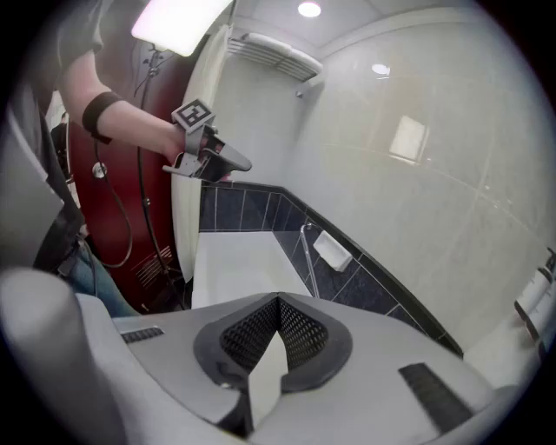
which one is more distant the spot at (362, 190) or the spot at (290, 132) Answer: The spot at (290, 132)
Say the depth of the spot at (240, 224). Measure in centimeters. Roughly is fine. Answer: About 121cm
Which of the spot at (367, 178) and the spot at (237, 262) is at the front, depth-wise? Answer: The spot at (367, 178)
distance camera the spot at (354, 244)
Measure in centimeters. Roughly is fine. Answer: About 56cm
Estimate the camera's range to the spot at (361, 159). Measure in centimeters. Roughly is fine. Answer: About 51cm
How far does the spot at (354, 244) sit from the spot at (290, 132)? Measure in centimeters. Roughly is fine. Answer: About 97cm
